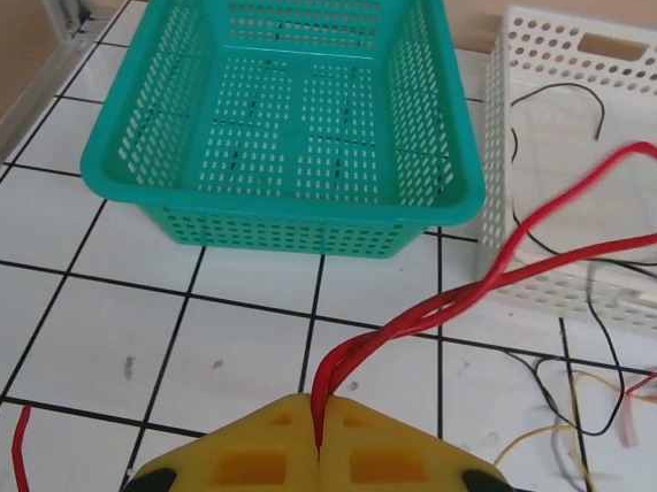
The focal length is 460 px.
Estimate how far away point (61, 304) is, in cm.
34.6
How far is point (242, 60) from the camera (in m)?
0.519
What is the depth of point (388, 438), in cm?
7.3
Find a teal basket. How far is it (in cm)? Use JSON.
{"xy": [288, 127], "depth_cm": 46.4}
